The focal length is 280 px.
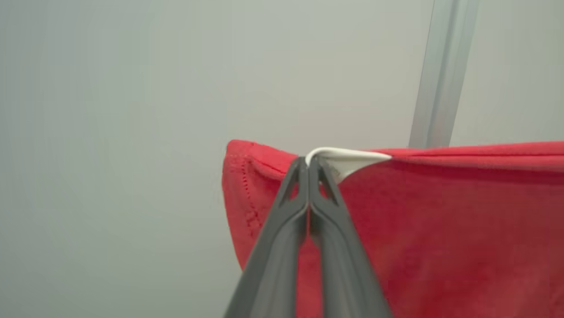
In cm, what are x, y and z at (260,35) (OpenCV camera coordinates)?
(-2.4, -13.7, 30.2)

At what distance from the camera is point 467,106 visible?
14.41 inches

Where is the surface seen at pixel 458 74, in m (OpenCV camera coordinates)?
(0.243, -0.116, 0.354)

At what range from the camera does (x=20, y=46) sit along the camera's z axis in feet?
0.87

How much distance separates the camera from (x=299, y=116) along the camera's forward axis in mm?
340

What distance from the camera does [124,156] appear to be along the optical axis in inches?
12.41

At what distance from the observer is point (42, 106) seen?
28.8cm

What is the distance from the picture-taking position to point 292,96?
33.0cm

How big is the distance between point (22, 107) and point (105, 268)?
21.9 cm

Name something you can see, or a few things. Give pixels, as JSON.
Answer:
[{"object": "garment", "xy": [471, 249]}]

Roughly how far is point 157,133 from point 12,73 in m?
0.15

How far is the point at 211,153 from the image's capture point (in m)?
0.33

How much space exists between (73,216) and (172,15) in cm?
26.1

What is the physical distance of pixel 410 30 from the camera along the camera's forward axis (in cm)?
32.9

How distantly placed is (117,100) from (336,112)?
9.72 inches
